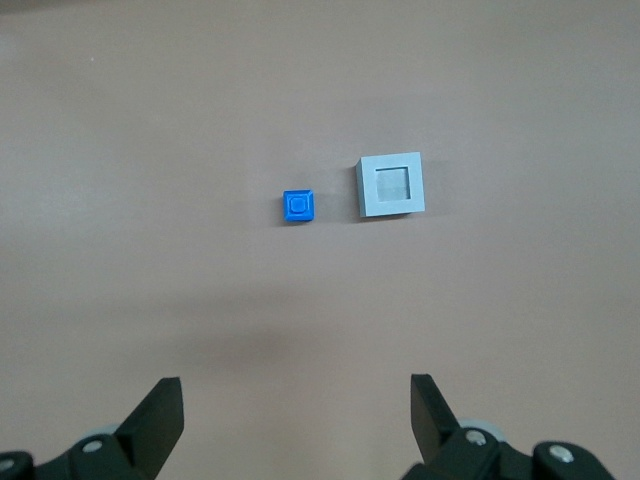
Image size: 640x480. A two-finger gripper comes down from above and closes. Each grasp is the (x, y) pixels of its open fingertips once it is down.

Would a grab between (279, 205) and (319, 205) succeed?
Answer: Yes

